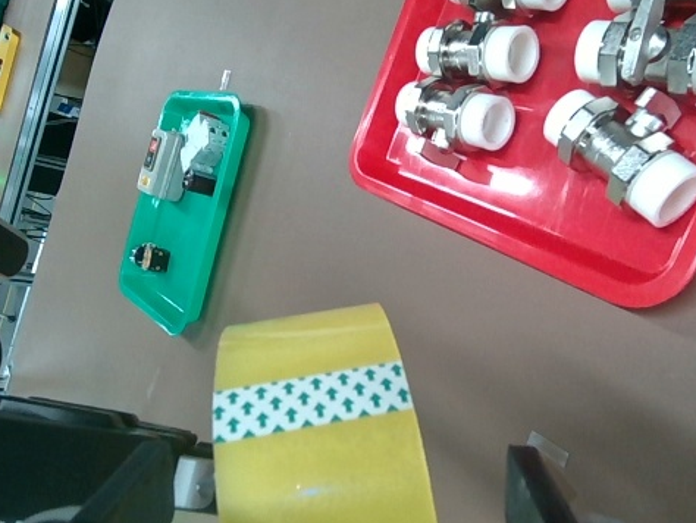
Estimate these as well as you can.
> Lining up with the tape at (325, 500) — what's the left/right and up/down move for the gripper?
0.5 centimetres to the left / 0.5 centimetres down.
